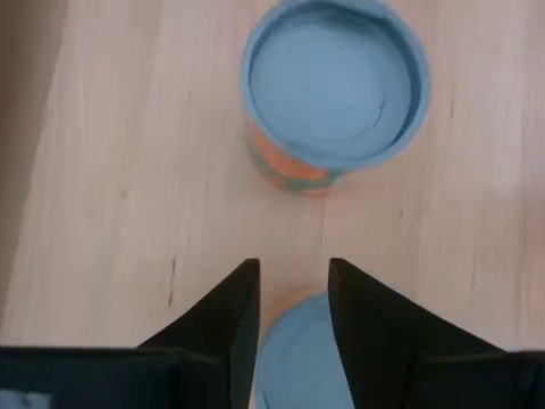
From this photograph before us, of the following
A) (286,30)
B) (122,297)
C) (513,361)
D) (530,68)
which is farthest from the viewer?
(530,68)

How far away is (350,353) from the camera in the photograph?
0.286ft

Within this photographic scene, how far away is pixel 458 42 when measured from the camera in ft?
0.63

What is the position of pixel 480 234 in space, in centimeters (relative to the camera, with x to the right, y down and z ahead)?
(10.0, 1.5, 18.0)

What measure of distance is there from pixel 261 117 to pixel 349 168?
0.03 metres

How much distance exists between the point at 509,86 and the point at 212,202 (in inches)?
6.35

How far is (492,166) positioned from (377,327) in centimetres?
15.0

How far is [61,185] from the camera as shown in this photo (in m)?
0.17

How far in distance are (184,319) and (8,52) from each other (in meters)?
0.18

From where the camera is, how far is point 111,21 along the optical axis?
181 millimetres

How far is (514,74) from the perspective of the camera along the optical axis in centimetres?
19.2

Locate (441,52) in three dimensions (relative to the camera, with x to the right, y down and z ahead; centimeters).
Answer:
(8.6, -7.8, 19.1)

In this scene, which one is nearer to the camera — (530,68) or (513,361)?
(513,361)

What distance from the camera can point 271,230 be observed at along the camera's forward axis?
17.3 cm

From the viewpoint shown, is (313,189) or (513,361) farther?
(313,189)

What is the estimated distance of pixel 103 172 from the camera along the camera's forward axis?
0.563 feet

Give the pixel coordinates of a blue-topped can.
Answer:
(292, 352)

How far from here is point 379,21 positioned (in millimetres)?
133
